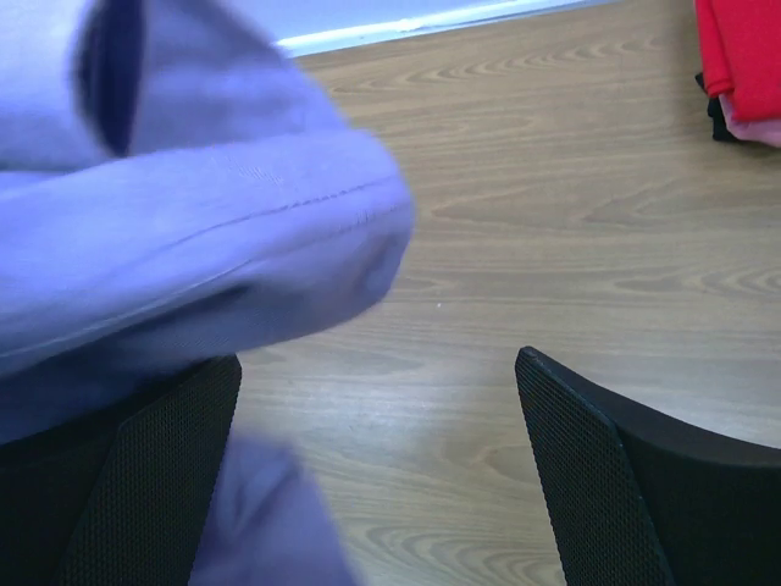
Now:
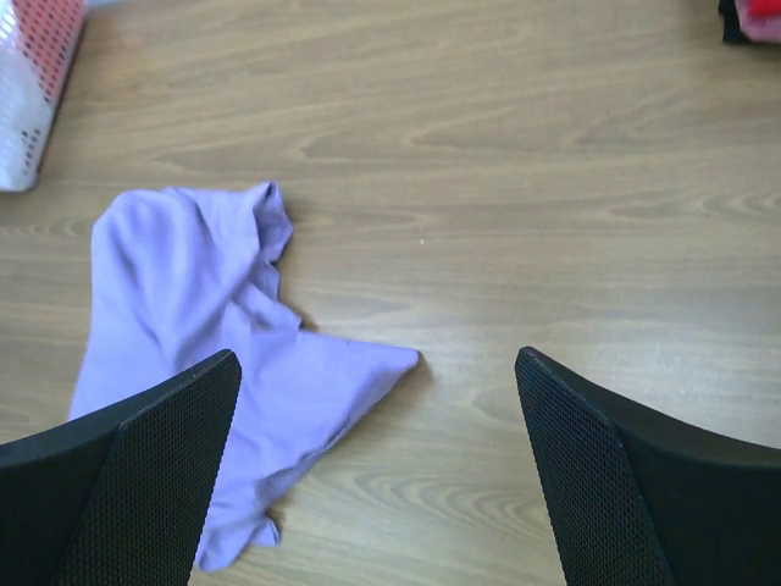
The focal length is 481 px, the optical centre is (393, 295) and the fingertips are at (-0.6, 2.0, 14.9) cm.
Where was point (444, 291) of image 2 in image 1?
[459, 351]
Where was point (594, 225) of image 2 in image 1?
[600, 296]
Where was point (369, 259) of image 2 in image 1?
[388, 319]
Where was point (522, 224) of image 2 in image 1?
[533, 292]
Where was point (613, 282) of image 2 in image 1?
[618, 349]
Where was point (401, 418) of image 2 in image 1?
[415, 473]
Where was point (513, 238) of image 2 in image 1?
[524, 305]
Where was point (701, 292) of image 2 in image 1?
[701, 361]
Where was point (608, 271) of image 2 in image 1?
[613, 339]
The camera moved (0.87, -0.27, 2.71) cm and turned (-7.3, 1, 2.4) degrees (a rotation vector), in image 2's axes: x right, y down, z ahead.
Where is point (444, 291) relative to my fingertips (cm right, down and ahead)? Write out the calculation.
In image 1: (459, 351)
Lens distortion: small
Without the rotation = (459, 351) rotated by (7.3, -1, -2.4) degrees = (451, 287)
Disparity in x = 451 - 444 = 7 px, too small to triangulate
Depth by eye: about 36.9 cm
Right of the camera = (x - centre x) * depth / focal length = (444 - 393) * 36.9 / 481 = 3.9 cm
Down from the camera = (y - centre y) * depth / focal length = (291 - 295) * 36.9 / 481 = -0.3 cm
Offset = (right, down, depth) - fingertips = (3.9, -0.3, 36.9) - (-0.6, 2.0, 14.9) = (4.5, -2.3, 22.0) cm
Would closing now pinch that exact spot? no
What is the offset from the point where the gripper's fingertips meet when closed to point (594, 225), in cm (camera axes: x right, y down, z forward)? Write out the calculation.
In image 1: (600, 296)
Lens distortion: small
Without the rotation = (600, 296) rotated by (7.3, -1, -2.4) degrees = (591, 226)
Disparity in x = 591 - 594 = -3 px, too small to triangulate
Depth by eye: about 34.2 cm
Right of the camera = (x - centre x) * depth / focal length = (594 - 393) * 34.2 / 481 = 14.3 cm
Down from the camera = (y - centre y) * depth / focal length = (225 - 295) * 34.2 / 481 = -5.0 cm
Offset = (right, down, depth) - fingertips = (14.3, -5.0, 34.2) - (-0.6, 2.0, 14.9) = (14.9, -7.0, 19.3) cm
Would closing now pinch that exact spot? no
